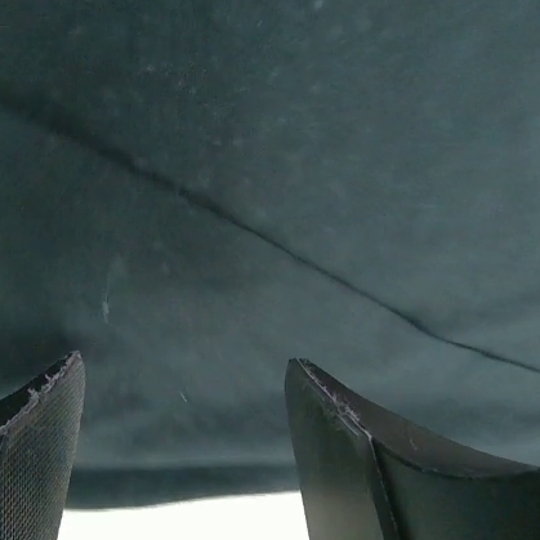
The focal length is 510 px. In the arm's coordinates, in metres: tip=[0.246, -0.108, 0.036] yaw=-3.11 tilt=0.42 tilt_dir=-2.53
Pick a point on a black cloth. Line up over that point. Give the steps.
Black cloth: pixel (355, 182)
Going straight down, the gripper lands at: (161, 314)
Gap right in the picture ≈ 0.065 m
Gap up in the picture ≈ 0.039 m
Picture right, in the arm's axes = (cos(yaw), sin(yaw)) = (cos(-3.11), sin(-3.11)) = (-1.000, -0.032)
Picture up, in the arm's axes = (-sin(yaw), cos(yaw)) = (0.032, -1.000)
Move = gap right × picture right + gap up × picture up = 0.065 × (-1.000, -0.032) + 0.039 × (0.032, -1.000) = (-0.064, -0.041) m
Goal = tip + move = (0.246, -0.108) + (-0.064, -0.041) = (0.182, -0.149) m
Distance to move = √((-0.064)² + (-0.041)²) = 0.076 m
Lined up before the move (within 0.02 m)? 0.076 ≥ 0.02, so no
